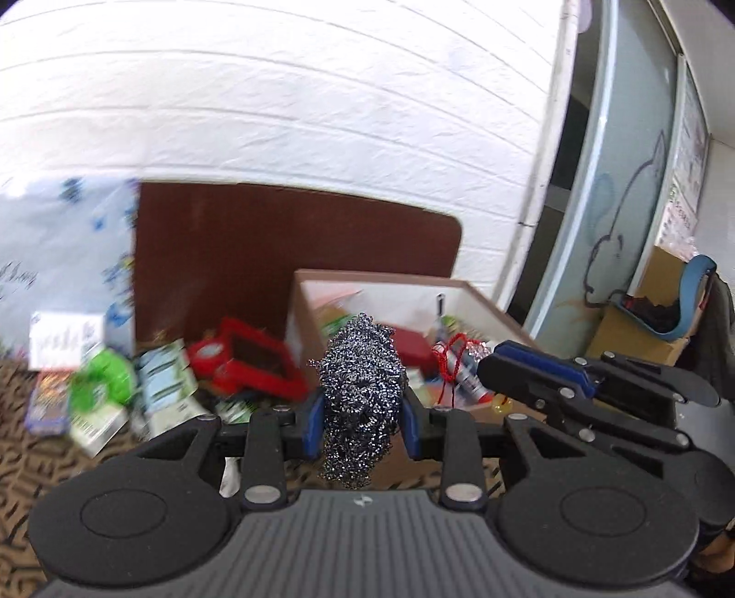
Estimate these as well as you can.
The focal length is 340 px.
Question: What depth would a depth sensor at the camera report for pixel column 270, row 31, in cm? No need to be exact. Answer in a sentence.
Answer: The range from the camera to pixel column 270, row 31 is 32 centimetres.

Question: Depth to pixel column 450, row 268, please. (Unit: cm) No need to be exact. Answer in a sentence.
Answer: The image puts pixel column 450, row 268 at a depth of 58 centimetres.

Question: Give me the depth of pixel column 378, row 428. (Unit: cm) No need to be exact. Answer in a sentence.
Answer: Pixel column 378, row 428 appears at a camera distance of 13 centimetres.

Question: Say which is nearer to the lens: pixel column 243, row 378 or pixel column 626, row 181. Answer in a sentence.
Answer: Between pixel column 243, row 378 and pixel column 626, row 181, the one more in the foreground is pixel column 243, row 378.

